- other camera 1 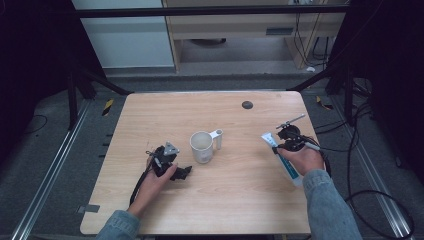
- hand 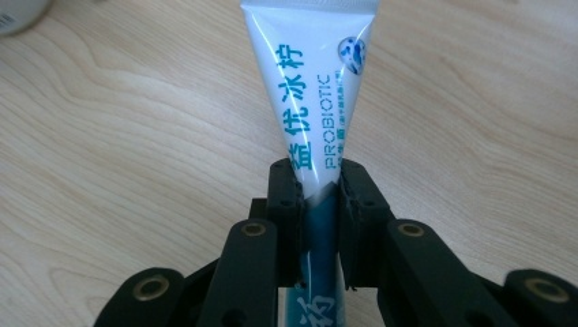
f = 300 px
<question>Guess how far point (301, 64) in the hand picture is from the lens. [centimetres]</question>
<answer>8 centimeters</answer>
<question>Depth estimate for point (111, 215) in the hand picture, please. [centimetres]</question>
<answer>17 centimeters</answer>
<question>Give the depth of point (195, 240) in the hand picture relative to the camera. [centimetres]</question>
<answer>17 centimeters</answer>
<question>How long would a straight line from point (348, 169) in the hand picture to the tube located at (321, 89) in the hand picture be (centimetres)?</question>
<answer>3 centimeters</answer>
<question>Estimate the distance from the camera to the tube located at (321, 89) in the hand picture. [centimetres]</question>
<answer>8 centimeters</answer>
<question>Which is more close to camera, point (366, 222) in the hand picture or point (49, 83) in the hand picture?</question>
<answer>point (366, 222) in the hand picture</answer>
